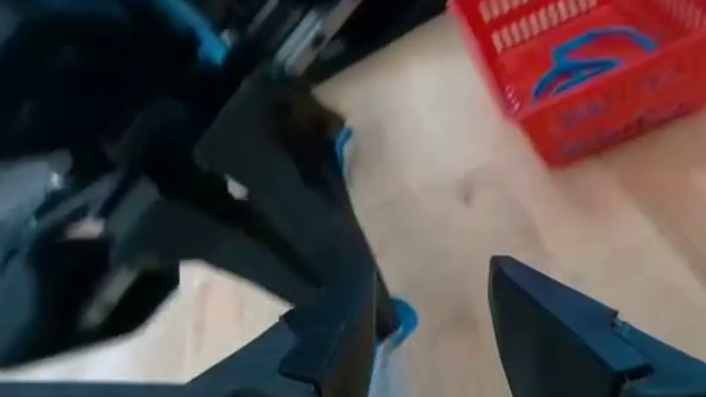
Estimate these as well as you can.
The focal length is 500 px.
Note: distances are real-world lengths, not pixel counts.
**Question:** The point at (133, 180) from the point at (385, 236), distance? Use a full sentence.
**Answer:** Going straight from the point at (133, 180) to the point at (385, 236) covers 17.8 cm.

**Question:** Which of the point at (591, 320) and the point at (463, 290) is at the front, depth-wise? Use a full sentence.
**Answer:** Of the point at (591, 320) and the point at (463, 290), the lower depth value goes to the point at (591, 320).

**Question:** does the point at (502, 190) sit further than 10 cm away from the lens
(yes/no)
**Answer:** Yes

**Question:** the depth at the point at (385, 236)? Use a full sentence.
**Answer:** From where the picture was taken, the point at (385, 236) is about 31.0 cm away.

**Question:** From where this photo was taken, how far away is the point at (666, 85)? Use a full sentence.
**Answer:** Judging by eye, the point at (666, 85) is 22.8 cm from the camera.

